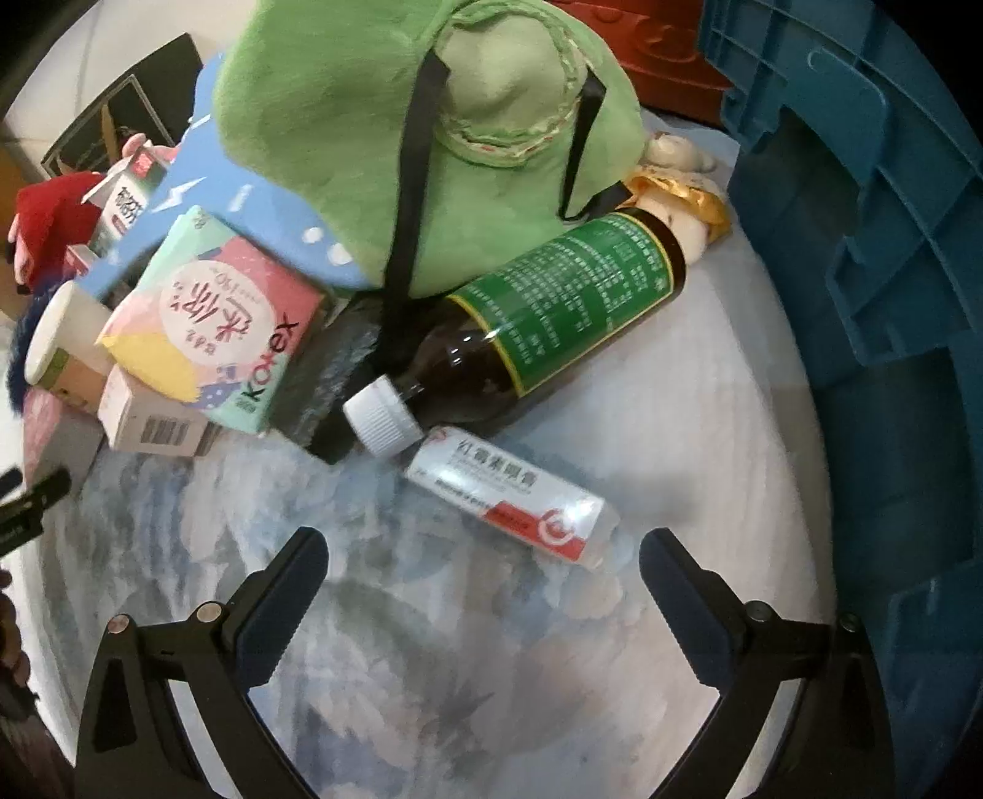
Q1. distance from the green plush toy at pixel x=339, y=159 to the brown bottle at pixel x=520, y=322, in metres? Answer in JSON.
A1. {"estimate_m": 0.082}

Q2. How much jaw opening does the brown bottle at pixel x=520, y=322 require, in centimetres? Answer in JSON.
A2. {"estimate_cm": 4.4}

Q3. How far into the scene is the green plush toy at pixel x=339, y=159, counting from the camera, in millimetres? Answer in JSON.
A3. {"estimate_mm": 92}

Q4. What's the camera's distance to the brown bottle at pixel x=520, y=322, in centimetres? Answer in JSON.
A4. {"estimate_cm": 12.3}

